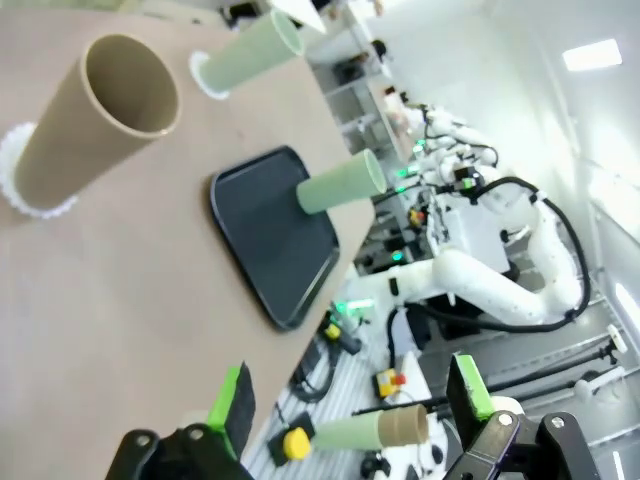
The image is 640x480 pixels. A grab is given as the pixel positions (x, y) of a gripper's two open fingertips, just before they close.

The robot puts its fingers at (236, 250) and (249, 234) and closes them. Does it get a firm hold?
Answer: No

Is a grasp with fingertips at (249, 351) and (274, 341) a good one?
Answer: No

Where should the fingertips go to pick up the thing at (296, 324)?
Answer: [[225, 263], [241, 248]]

